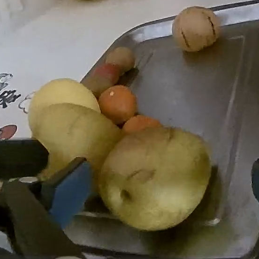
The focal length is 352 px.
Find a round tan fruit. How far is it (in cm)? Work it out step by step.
Position in the image: (196, 28)
Edge pixels: (173, 38), (219, 18)
Size in the image = sqrt((219 - 173)**2 + (38 - 18)**2) = 50 px
True size ~ 4.8 cm
Depth = focal length * true size / size in the image = 352 * 4.8 / 50 = 33.8 cm
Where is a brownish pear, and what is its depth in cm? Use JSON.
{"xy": [156, 177], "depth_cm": 14.5}
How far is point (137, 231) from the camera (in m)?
0.18
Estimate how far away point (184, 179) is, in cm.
14.7
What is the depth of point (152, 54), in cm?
36.9
